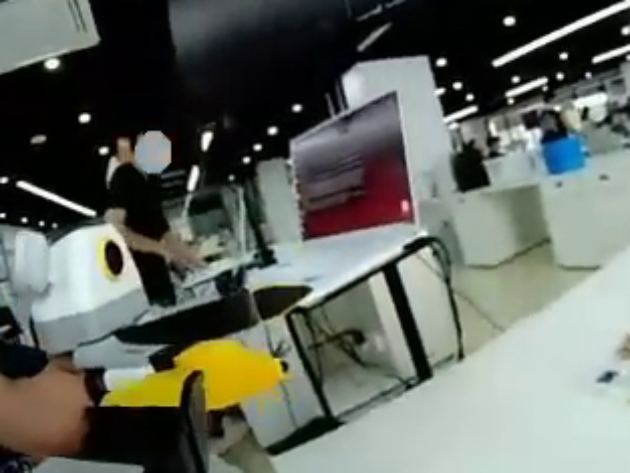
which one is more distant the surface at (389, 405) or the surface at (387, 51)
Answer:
the surface at (387, 51)
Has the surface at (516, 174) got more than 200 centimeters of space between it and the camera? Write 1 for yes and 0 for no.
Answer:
1
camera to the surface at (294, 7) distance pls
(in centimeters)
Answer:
approximately 67.1 centimeters
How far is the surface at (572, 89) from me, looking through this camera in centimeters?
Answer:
approximately 429.0 centimeters
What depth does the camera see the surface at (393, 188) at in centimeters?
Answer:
approximately 67.9 centimeters
